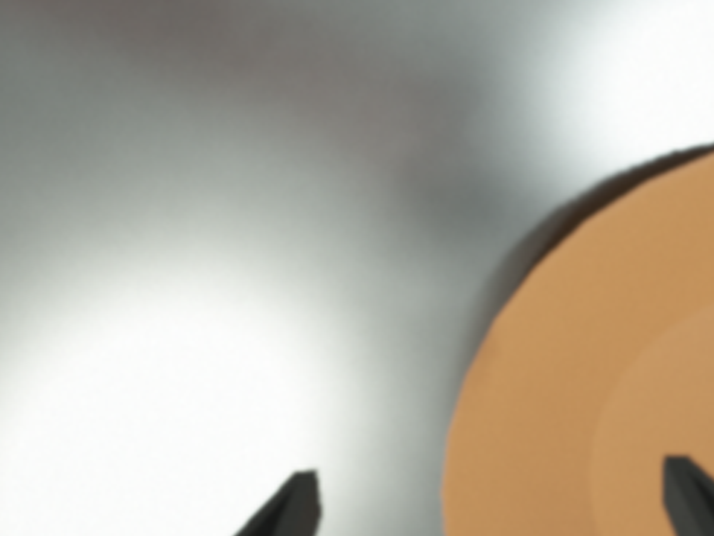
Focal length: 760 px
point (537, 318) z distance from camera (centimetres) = 20.7
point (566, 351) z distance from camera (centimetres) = 21.4
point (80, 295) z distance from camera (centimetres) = 24.6
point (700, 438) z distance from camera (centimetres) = 22.2
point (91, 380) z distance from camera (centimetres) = 25.2
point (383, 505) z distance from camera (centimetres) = 24.8
